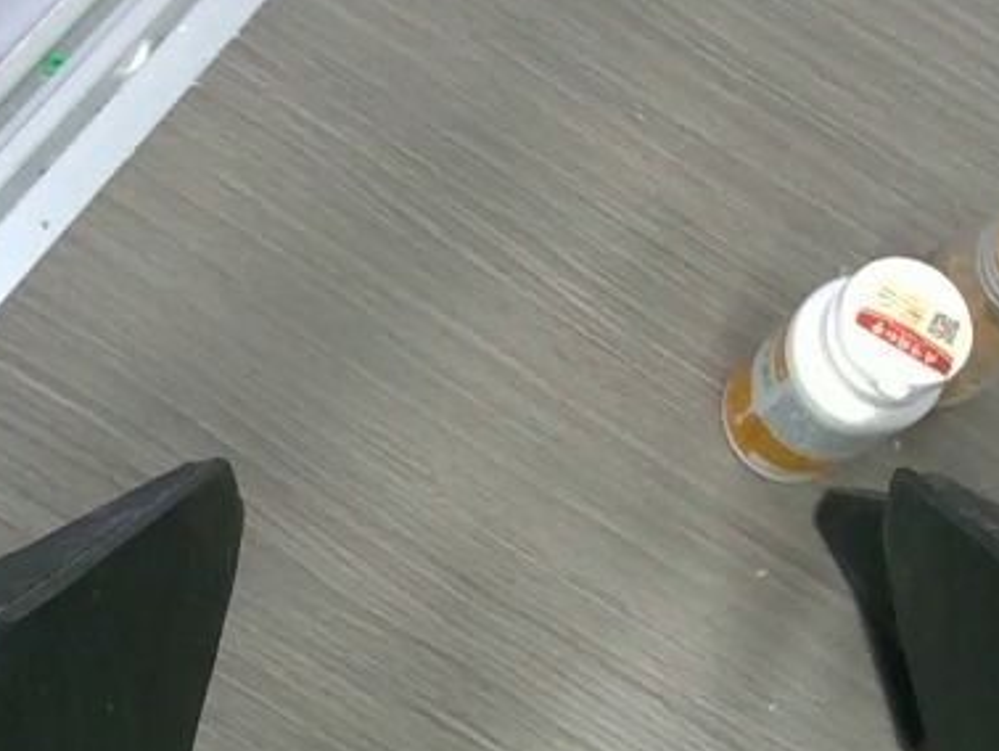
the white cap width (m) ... 0.04
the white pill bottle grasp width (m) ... 0.04
